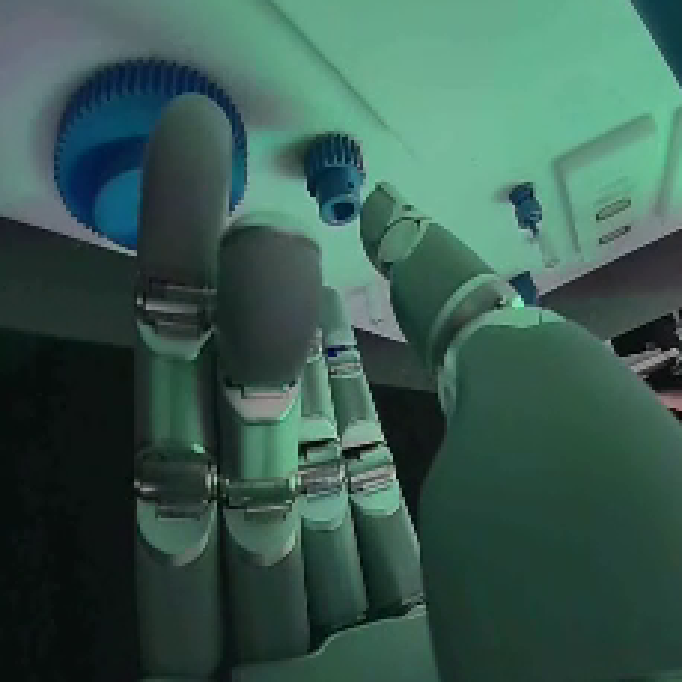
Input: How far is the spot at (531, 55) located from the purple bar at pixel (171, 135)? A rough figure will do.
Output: not in frame
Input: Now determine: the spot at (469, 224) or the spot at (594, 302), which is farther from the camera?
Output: the spot at (594, 302)
